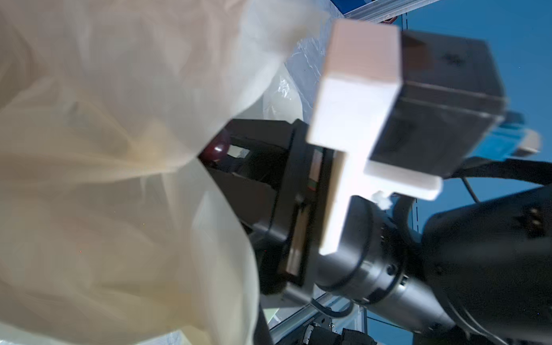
<question>Quick sanity check: pixel [381, 168] more than 20 cm out from the camera?
A) No
B) Yes</question>
<answer>A</answer>
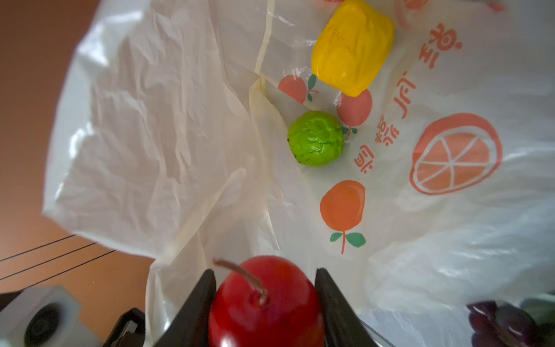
<question>Quick sanity check: the held mango seen at [264, 303] more than 10 cm out from the camera?
A) Yes
B) No</question>
<answer>B</answer>
